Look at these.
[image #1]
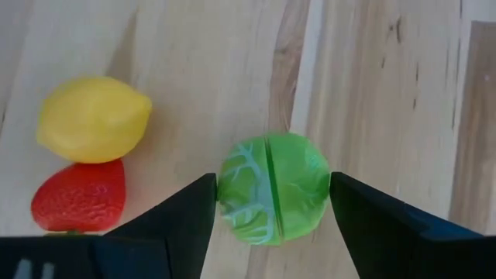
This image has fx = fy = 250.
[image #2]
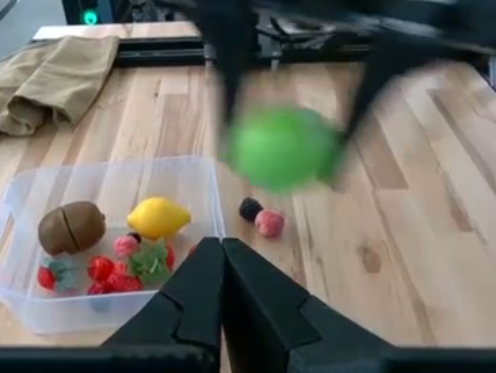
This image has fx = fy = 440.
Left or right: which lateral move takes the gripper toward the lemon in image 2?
left
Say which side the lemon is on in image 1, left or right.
left
